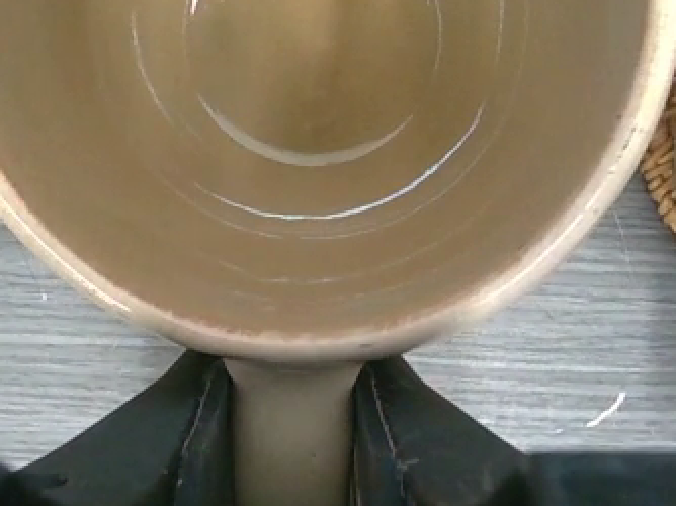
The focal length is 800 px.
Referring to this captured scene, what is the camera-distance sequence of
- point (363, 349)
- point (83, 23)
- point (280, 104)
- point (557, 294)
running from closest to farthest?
point (363, 349) → point (83, 23) → point (280, 104) → point (557, 294)

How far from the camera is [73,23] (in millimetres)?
119

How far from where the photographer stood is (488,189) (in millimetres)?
119

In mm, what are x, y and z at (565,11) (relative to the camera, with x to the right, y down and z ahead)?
(33, -35, 114)

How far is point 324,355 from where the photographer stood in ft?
0.323

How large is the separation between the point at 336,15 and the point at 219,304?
7.4 centimetres

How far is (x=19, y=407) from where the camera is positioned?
0.602ft

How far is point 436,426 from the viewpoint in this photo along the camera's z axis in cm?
9.2

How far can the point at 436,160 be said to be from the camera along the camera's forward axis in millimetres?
140

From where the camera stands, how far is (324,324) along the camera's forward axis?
10.1 cm

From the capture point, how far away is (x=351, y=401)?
0.114 meters

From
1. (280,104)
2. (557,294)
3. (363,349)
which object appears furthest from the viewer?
(557,294)

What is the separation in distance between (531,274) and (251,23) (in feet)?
0.274

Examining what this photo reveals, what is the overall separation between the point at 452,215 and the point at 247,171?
0.045 meters

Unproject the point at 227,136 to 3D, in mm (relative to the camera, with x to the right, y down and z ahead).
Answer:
(-21, -23, 153)

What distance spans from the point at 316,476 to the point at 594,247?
0.108 metres

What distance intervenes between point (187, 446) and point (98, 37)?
0.071 meters

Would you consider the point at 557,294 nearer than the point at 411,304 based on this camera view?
No

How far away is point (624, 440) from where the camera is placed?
0.200 metres

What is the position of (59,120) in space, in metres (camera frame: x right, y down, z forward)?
(-0.040, -0.019, 0.112)

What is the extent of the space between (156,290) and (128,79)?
49 millimetres

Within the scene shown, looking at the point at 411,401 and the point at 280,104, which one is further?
the point at 280,104

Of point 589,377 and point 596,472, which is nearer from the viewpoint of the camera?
point 596,472
